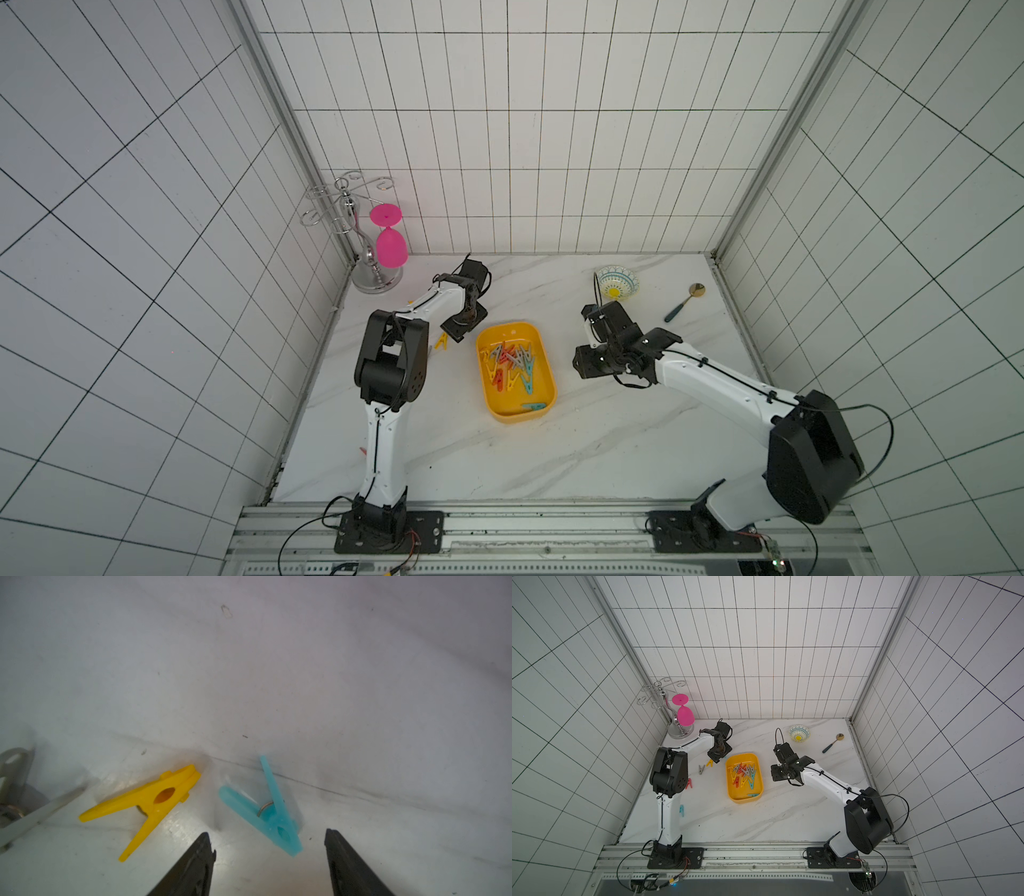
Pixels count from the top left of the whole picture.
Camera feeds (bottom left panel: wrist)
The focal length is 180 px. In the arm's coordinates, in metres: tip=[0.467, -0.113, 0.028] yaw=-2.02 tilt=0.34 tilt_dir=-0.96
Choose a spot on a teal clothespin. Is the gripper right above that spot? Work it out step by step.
Teal clothespin: pixel (272, 820)
Spot straight below the gripper: (259, 827)
Offset right in the picture ≈ 0.007 m
Offset up in the picture ≈ 0.003 m
Picture right, in the arm's axes = (cos(yaw), sin(yaw)) = (cos(-2.02), sin(-2.02)) = (-0.434, -0.901)
Picture up, in the arm's axes = (-sin(yaw), cos(yaw)) = (0.901, -0.434)
Move = offset right × picture right + offset up × picture up = 0.007 × (-0.434, -0.901) + 0.003 × (0.901, -0.434) = (0.000, -0.008) m
Target = tip + move = (0.467, -0.113) + (0.000, -0.008) = (0.467, -0.121) m
Length of the move = √(0.000² + (-0.008)²) = 0.008 m
Lined up (within 0.02 m)? 0.008 < 0.02, so yes
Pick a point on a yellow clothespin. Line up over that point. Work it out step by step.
Yellow clothespin: pixel (155, 800)
Spot straight below the gripper: (259, 827)
Offset right in the picture ≈ -0.053 m
Offset up in the picture ≈ 0.021 m
Picture right, in the arm's axes = (cos(yaw), sin(yaw)) = (cos(-2.02), sin(-2.02)) = (-0.434, -0.901)
Picture up, in the arm's axes = (-sin(yaw), cos(yaw)) = (0.901, -0.434)
Move = offset right × picture right + offset up × picture up = -0.053 × (-0.434, -0.901) + 0.021 × (0.901, -0.434) = (0.042, 0.039) m
Target = tip + move = (0.467, -0.113) + (0.042, 0.039) = (0.509, -0.074) m
Length of the move = √(0.042² + 0.039²) = 0.057 m
Already lined up (within 0.02 m)? 0.057 ≥ 0.02, so no
